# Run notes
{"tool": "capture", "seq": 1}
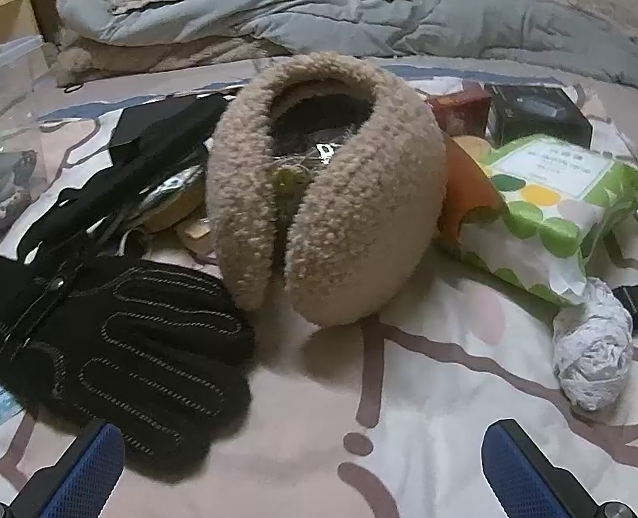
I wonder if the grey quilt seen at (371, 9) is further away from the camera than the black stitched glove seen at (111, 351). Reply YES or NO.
YES
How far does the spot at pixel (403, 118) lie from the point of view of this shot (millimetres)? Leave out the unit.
202
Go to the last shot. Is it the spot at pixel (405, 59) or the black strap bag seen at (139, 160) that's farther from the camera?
spot at pixel (405, 59)
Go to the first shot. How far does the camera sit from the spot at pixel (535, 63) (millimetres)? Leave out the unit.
668
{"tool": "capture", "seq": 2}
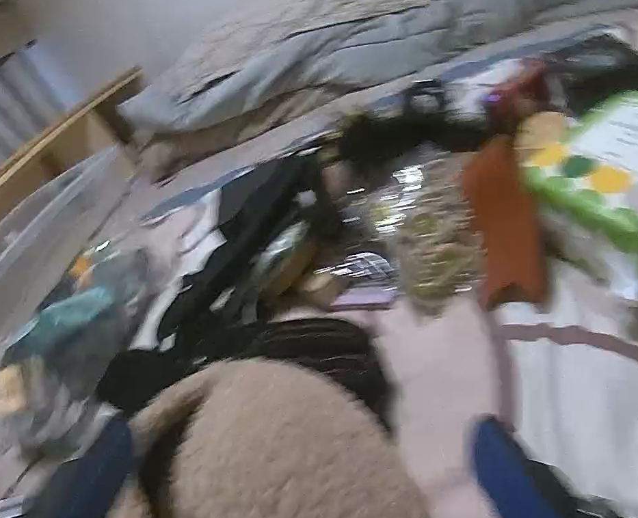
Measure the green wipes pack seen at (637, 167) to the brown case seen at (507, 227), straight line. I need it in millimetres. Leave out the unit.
91
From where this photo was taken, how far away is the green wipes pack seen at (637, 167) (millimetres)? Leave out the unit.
183
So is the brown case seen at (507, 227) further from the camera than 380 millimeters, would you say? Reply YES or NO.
NO
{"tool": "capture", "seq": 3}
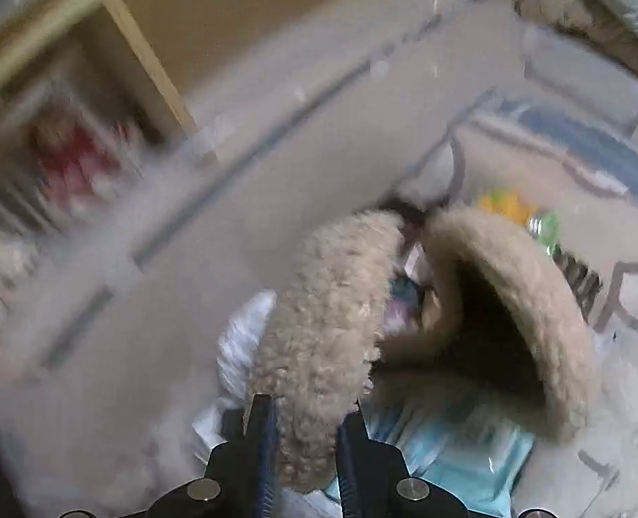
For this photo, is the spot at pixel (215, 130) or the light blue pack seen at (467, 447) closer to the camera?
light blue pack seen at (467, 447)
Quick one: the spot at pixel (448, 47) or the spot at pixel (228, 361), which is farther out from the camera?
spot at pixel (448, 47)
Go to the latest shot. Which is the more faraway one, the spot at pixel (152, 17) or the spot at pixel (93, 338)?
spot at pixel (152, 17)
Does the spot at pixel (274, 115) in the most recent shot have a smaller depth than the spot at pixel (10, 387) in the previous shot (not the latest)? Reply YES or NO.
NO
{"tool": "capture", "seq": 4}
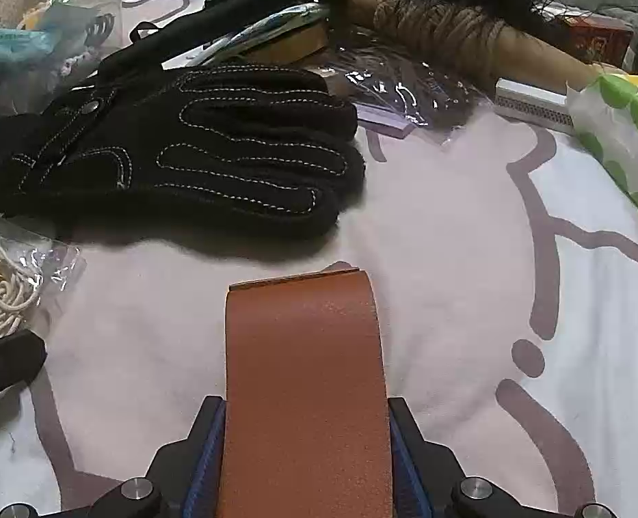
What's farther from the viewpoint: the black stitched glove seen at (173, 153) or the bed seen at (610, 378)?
black stitched glove
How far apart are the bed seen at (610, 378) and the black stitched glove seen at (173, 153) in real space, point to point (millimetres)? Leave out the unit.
192
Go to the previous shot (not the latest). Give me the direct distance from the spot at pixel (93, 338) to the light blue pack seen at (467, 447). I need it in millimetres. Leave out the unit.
405
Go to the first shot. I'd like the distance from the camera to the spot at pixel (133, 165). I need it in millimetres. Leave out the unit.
293
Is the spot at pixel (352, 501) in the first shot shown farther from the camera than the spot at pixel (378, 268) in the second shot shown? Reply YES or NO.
NO
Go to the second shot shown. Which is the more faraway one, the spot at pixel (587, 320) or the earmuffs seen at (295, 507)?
spot at pixel (587, 320)
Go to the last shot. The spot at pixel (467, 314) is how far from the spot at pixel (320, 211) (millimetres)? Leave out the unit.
64
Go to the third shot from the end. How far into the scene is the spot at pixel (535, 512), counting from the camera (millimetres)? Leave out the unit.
60
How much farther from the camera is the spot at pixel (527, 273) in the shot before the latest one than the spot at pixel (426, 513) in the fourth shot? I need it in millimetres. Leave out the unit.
41
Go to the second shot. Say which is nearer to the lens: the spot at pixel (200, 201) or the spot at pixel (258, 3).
spot at pixel (200, 201)
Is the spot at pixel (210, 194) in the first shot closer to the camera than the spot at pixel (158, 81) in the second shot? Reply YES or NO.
YES
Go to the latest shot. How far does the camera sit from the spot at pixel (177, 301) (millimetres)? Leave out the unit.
145
